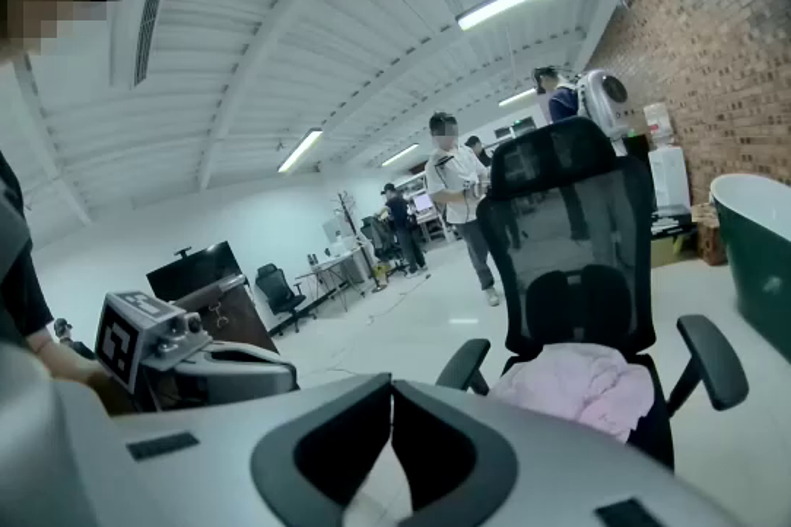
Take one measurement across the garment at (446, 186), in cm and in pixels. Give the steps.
Real size ~ 39.3 cm
Opposite edges: (428, 188), (479, 183)
Apparent size = sqrt((479 - 428)**2 + (188 - 183)**2) = 51 px
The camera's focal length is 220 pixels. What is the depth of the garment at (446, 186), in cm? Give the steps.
Distance = focal length * real size / apparent size = 220 * 39.3 / 51 = 169.5 cm
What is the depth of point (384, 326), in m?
2.392
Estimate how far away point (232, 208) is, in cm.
330.2
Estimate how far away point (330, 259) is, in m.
4.132
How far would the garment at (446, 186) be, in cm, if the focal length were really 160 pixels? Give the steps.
Distance = focal length * real size / apparent size = 160 * 39.3 / 51 = 123.3 cm
